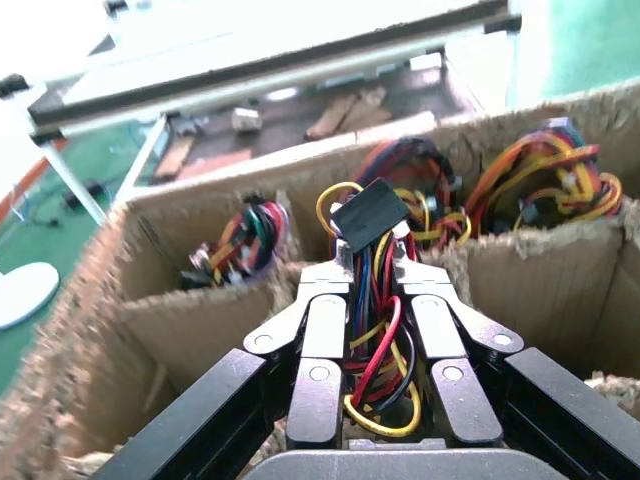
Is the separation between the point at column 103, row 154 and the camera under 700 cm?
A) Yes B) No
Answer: A)
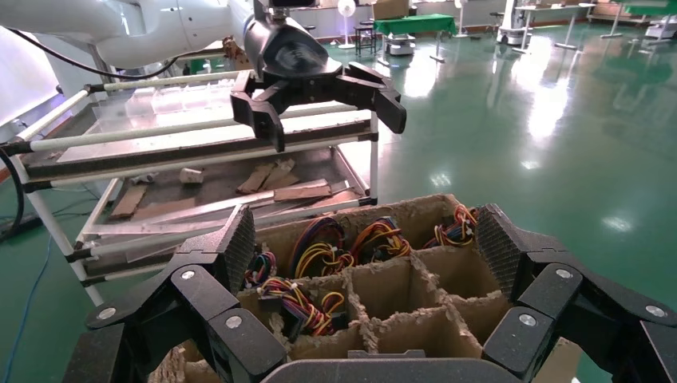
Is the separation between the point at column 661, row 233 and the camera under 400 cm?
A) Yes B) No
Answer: A)
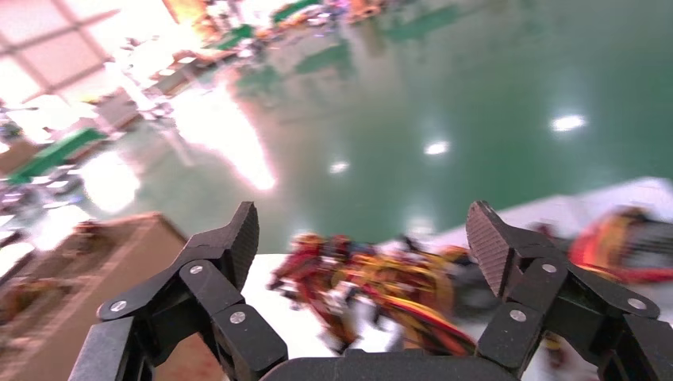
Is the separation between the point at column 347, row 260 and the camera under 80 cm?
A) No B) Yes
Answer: B)
